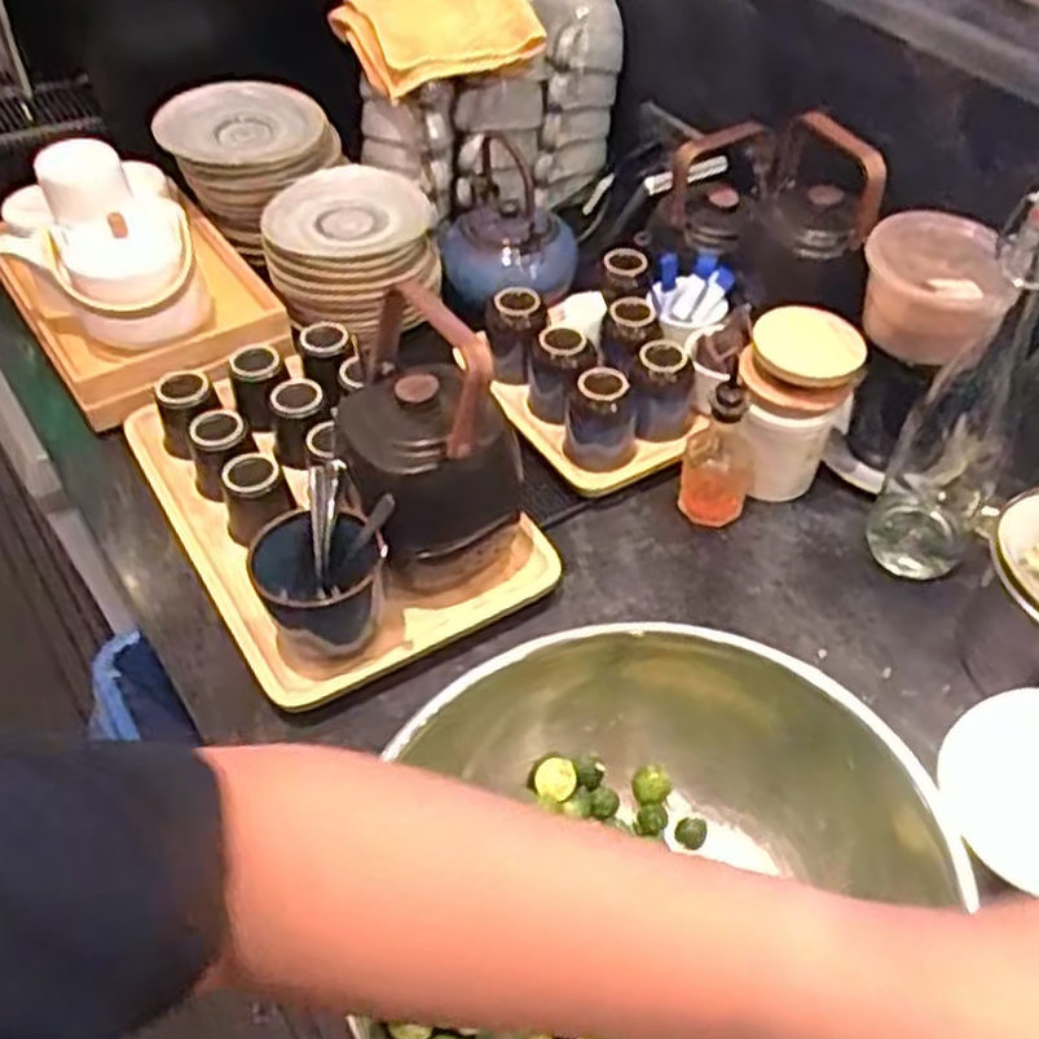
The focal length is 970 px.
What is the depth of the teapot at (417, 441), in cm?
67.9
